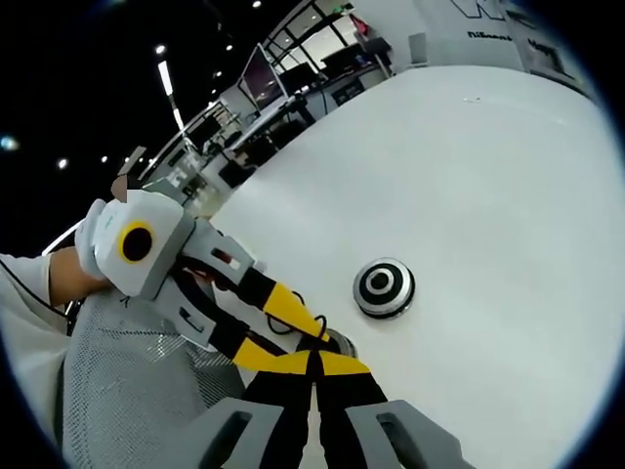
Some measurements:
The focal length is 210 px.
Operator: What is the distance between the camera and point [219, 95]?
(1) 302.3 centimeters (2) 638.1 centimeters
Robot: 1
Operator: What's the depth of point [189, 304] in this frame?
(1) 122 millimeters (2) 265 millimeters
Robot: 1
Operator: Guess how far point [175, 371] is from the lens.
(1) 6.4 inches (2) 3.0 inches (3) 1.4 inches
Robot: 1
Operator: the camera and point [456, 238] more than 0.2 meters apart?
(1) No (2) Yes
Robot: 1
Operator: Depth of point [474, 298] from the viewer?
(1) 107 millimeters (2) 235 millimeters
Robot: 1
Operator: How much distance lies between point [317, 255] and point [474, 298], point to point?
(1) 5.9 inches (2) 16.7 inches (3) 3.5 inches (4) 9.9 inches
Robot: 1
